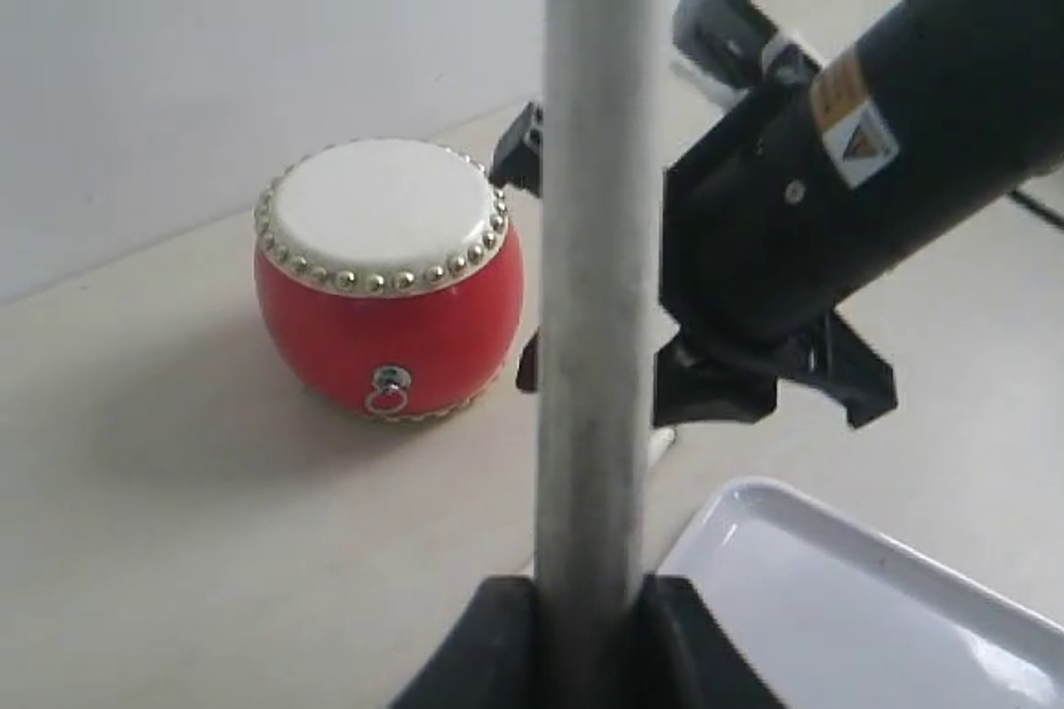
Planning a pinch grasp on the red drum: how wide is it, in centimetres? 13.0 cm.
The white tray seen at <971, 708> from the red drum seen at <387, 256>, distance, in centimetres? 33.0 cm.
